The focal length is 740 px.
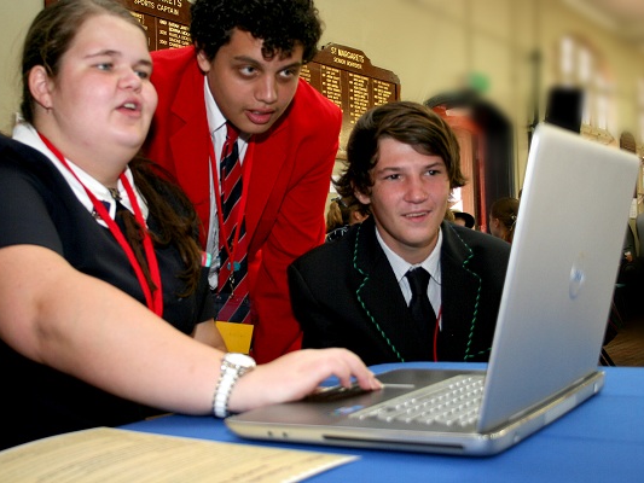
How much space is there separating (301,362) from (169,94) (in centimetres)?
109

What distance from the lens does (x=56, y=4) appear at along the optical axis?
1180 mm

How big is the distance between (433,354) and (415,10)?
317 centimetres

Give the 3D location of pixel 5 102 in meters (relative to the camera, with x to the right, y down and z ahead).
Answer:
(-1.09, -0.48, 2.53)

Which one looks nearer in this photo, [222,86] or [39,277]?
[39,277]

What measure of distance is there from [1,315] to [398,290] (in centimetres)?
90

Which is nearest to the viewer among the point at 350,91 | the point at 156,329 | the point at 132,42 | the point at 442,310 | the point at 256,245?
the point at 156,329

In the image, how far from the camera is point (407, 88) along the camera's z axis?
4.93m

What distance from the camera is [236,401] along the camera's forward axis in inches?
29.8

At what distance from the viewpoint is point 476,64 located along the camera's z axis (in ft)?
6.11

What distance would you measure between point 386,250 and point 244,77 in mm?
489

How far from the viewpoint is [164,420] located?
2.71ft

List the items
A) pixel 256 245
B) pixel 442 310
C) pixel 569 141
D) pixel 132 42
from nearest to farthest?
1. pixel 569 141
2. pixel 132 42
3. pixel 442 310
4. pixel 256 245

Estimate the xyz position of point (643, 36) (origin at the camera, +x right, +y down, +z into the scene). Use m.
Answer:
(0.53, -0.33, 1.20)

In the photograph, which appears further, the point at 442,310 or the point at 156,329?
the point at 442,310

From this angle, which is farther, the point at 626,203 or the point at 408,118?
the point at 408,118

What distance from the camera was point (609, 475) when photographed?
0.54 m

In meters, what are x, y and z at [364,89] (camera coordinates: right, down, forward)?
(0.26, -0.93, 4.53)

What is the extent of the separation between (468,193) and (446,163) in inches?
43.8

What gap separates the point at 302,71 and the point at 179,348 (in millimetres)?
3449

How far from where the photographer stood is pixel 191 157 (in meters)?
1.71

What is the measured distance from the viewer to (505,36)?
6.72ft

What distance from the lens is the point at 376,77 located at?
183 inches
